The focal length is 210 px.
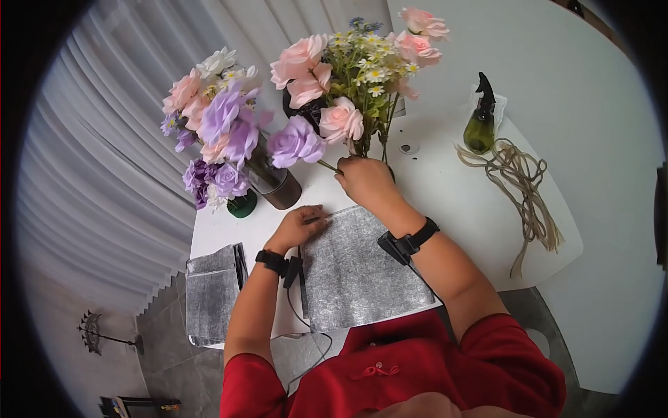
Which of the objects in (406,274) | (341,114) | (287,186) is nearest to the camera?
(341,114)

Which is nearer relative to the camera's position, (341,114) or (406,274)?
(341,114)

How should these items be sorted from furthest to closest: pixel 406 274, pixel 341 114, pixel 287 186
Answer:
pixel 287 186
pixel 406 274
pixel 341 114

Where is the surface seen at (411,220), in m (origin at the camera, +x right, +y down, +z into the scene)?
(0.108, 0.007, 0.334)

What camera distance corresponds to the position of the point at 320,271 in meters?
0.464

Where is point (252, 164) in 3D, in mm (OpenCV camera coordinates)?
(-207, -116, 441)

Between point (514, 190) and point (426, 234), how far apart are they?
325 mm

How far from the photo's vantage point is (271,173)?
1.655 feet

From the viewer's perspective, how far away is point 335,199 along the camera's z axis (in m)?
0.572

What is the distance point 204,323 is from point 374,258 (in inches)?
20.83

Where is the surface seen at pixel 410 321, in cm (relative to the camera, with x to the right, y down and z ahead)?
(15.9, 25.5, 45.5)

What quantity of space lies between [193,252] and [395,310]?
0.691 metres

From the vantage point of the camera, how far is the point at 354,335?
525 millimetres

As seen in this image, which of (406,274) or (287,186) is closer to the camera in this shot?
(406,274)

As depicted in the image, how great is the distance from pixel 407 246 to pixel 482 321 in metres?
0.174

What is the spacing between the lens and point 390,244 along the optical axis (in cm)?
37.8

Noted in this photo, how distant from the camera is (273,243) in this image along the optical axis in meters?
0.418

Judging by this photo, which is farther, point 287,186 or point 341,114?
point 287,186

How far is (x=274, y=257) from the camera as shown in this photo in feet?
1.340

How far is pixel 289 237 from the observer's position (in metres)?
0.425

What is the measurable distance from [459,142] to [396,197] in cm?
35.3

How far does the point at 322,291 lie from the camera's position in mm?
441

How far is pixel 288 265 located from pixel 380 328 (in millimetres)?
285
